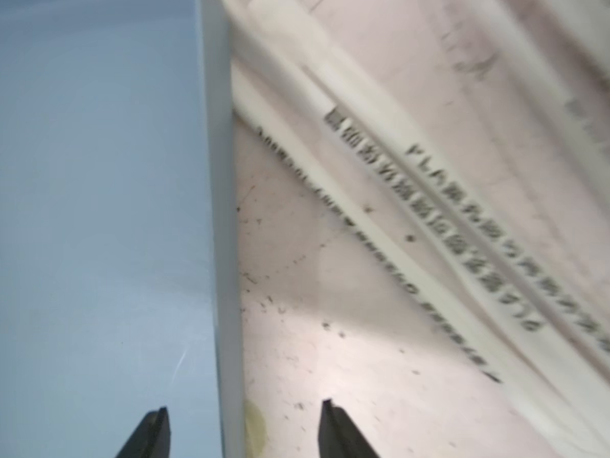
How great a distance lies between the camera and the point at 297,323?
0.13 meters

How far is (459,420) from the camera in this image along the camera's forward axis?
5.33 inches

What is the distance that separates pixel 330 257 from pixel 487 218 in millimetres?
50

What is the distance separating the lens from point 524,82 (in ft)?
0.39

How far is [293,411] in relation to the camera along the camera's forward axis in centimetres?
14.0

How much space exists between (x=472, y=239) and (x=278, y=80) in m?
0.08

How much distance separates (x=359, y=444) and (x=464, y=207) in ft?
0.25

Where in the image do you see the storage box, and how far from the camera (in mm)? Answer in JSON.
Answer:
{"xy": [52, 198], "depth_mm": 127}

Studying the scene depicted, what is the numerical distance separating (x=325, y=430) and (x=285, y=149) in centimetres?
8.4

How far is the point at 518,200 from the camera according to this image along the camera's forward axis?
0.12 m

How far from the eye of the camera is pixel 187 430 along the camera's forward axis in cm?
14.3

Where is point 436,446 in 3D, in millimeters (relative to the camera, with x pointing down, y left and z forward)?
(75, -47, 138)

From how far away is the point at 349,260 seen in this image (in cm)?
12.9

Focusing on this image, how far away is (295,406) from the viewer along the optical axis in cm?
13.9

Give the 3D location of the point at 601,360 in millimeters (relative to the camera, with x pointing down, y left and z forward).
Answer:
(39, -92, 129)
